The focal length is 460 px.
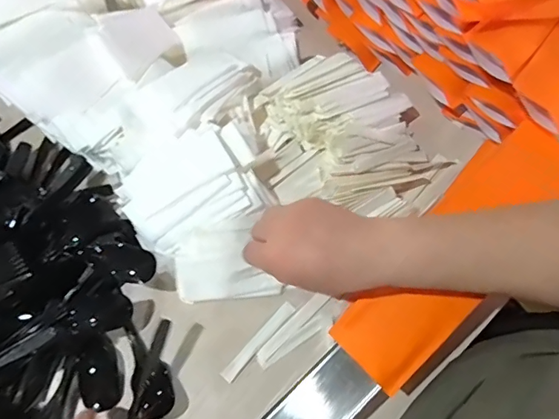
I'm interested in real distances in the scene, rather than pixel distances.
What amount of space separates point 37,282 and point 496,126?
1.620 feet

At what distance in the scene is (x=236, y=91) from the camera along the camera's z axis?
48.5 cm

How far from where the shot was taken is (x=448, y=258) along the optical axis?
0.333 meters

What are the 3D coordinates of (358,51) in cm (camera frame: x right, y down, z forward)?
(10.0, -19.8, 56.4)

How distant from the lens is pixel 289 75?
0.506m

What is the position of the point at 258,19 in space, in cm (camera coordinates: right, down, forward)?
(-2.4, -22.3, 53.6)

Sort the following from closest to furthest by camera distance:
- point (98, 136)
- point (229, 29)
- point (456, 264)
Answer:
point (456, 264) < point (98, 136) < point (229, 29)

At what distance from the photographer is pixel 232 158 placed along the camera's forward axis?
446mm

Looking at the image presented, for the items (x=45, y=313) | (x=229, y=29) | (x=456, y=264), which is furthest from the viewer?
(x=229, y=29)

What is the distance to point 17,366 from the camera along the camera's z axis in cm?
41.5

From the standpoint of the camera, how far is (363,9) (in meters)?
0.542

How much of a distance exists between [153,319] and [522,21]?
0.506 m

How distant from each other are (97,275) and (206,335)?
0.114 meters

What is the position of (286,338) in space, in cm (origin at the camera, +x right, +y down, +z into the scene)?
(0.7, 12.5, 43.9)

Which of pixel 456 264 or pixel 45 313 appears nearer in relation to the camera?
pixel 456 264

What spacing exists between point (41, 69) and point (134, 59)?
3.38 inches

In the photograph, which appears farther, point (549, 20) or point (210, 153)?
point (549, 20)

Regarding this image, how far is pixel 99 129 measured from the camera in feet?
1.501

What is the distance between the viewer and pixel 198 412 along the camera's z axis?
16.45 inches

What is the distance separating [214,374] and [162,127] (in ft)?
0.790

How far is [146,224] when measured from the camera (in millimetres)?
448

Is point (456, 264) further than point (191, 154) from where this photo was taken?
No

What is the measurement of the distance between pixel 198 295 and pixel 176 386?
0.084 metres
